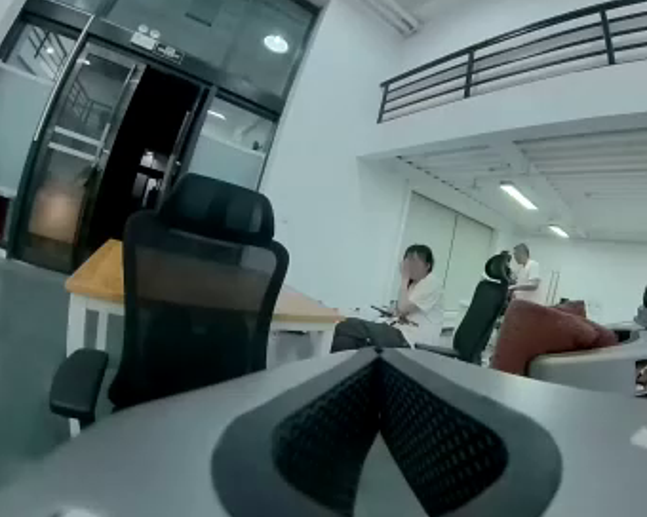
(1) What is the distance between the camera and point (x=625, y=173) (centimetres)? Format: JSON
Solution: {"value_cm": 213.1}
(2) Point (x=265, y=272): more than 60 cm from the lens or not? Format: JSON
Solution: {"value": true}
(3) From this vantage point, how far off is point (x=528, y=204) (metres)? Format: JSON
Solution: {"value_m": 3.639}
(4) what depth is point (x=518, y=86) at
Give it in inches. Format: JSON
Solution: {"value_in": 76.3}
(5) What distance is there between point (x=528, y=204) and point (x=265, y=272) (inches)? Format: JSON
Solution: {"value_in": 169.6}
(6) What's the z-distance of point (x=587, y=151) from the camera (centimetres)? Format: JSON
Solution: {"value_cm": 214.1}
